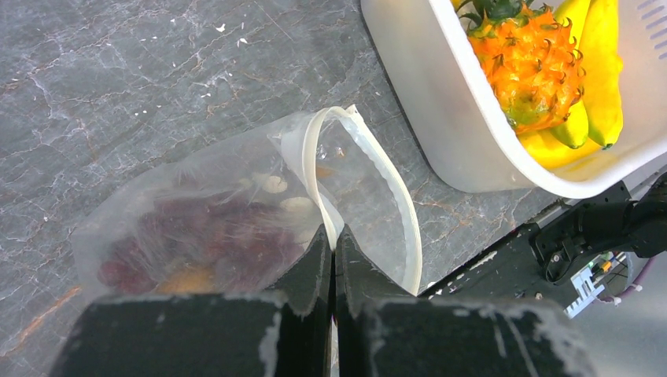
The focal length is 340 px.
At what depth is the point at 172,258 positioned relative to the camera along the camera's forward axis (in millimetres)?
300

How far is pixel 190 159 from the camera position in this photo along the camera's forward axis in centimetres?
32.2

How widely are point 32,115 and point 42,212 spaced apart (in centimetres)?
8.5

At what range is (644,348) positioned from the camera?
460 mm

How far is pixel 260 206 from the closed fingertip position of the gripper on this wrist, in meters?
0.179

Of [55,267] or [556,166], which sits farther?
[556,166]

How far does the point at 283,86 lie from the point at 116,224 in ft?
0.680

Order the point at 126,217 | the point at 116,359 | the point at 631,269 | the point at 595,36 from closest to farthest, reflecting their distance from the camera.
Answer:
the point at 116,359
the point at 126,217
the point at 595,36
the point at 631,269

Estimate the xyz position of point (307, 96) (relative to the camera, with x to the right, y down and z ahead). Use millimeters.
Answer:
(-34, -101, 370)

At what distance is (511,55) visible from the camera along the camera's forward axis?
0.872 ft

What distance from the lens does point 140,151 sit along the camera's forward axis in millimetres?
311

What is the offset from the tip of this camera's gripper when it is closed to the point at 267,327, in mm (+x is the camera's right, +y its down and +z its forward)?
(-5, -5, -117)

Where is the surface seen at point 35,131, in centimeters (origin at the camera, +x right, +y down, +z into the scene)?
(-26.0, -5.0, 28.8)

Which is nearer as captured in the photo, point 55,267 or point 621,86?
point 55,267

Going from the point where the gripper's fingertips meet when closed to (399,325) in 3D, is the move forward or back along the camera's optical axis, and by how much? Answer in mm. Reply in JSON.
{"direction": "back", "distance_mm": 118}

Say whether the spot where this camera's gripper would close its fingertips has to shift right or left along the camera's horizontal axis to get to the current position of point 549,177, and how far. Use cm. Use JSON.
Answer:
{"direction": "right", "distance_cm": 16.5}

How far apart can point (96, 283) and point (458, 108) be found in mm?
342

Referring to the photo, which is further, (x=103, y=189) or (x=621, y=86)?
(x=621, y=86)

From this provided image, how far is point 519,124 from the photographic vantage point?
27.7cm

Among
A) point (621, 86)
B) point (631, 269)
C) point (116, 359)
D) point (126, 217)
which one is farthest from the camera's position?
point (631, 269)

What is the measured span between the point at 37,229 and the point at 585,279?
0.609m

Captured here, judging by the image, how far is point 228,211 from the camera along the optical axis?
313mm

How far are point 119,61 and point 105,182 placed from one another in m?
0.116

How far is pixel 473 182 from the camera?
1.172 feet

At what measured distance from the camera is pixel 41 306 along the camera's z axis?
10.66 inches

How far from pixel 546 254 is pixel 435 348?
0.476 m

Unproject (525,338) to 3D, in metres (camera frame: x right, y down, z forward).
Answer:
(0.017, 0.014, 0.031)
